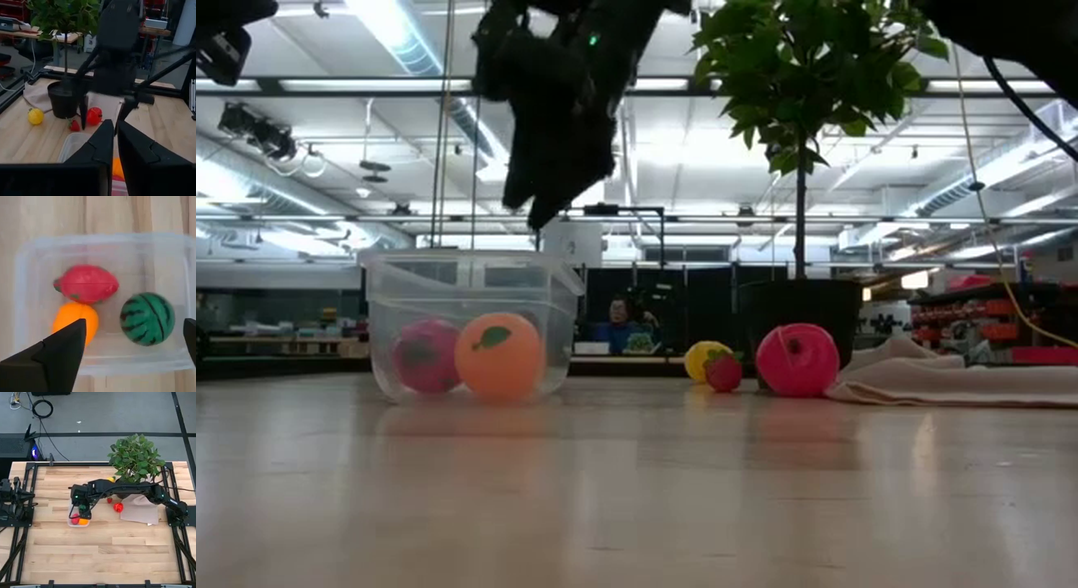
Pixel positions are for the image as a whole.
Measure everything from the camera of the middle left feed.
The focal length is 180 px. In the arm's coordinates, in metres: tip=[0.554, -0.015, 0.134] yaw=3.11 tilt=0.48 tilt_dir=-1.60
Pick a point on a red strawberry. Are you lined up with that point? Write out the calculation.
Red strawberry: at (86, 282)
Spot straight below the gripper: (132, 322)
Gap right in the picture ≈ -0.048 m
Gap up in the picture ≈ 0.041 m
Picture right, in the arm's axes = (cos(yaw), sin(yaw)) = (cos(3.11), sin(3.11)) = (-1.000, 0.032)
Picture up, in the arm's axes = (-sin(yaw), cos(yaw)) = (-0.032, -1.000)
Move = gap right · picture right + gap up · picture up = -0.048 · (-1.000, 0.032) + 0.041 · (-0.032, -1.000) = (0.047, -0.043) m
Goal = tip + move = (0.554, -0.015) + (0.047, -0.043) = (0.601, -0.058) m
Distance to move = √(0.047² + (-0.043)²) = 0.064 m
Lined up (within 0.02 m)? 0.064 ≥ 0.02, so no
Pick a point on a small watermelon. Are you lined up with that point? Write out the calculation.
Small watermelon: at (147, 318)
Spot straight below the gripper: (132, 322)
Gap right in the picture ≈ 0.015 m
Gap up in the picture ≈ 0.004 m
Picture right, in the arm's axes = (cos(yaw), sin(yaw)) = (cos(3.11), sin(3.11)) = (-1.000, 0.032)
Picture up, in the arm's axes = (-sin(yaw), cos(yaw)) = (-0.032, -1.000)
Move = gap right · picture right + gap up · picture up = 0.015 · (-1.000, 0.032) + 0.004 · (-0.032, -1.000) = (-0.015, -0.004) m
Goal = tip + move = (0.554, -0.015) + (-0.015, -0.004) = (0.539, -0.019) m
Distance to move = √((-0.015)² + (-0.004)²) = 0.016 m
Lined up (within 0.02 m)? 0.016 < 0.02, so yes
